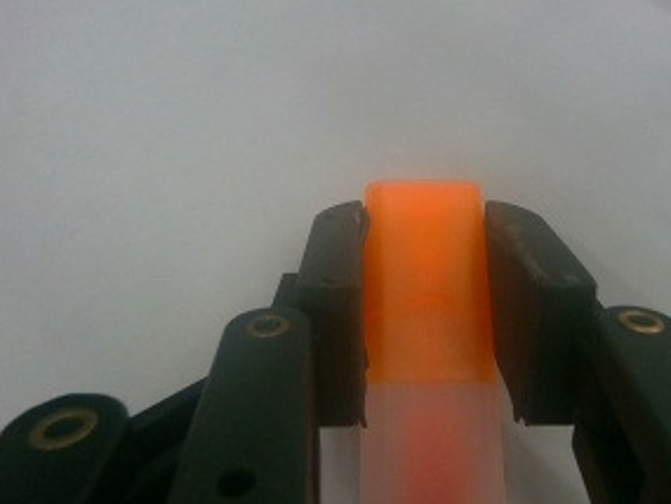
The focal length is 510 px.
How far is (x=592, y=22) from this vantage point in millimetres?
133

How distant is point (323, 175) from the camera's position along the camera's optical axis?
0.406 feet

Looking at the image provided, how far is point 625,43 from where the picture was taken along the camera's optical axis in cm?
12.9

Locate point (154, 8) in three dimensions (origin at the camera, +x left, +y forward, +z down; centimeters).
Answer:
(5.1, 15.0, -6.9)

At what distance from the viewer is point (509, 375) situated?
0.080 metres

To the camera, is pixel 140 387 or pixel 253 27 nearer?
pixel 140 387

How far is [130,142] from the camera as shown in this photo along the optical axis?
0.133 metres

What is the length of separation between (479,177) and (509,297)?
4.6 centimetres

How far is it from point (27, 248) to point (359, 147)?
8.0 centimetres

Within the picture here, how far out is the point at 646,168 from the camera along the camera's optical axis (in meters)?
0.115

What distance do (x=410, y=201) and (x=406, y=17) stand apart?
0.072 m

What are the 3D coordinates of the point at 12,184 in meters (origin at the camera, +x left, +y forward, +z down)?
(0.078, 0.132, -0.016)

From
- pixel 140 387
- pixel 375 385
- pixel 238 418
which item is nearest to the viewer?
pixel 238 418

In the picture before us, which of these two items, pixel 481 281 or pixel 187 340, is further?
pixel 187 340

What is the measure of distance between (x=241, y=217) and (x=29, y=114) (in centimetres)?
6.6

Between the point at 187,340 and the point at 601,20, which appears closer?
the point at 187,340

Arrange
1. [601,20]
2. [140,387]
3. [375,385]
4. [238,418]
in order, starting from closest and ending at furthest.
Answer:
[238,418] < [375,385] < [140,387] < [601,20]

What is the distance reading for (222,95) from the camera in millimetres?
136

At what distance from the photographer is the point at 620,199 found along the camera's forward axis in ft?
0.369

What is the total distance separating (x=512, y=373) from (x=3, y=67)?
0.152 meters

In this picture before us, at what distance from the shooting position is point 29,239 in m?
0.126

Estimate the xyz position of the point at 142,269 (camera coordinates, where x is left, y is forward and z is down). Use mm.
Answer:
(43, 120, 4)
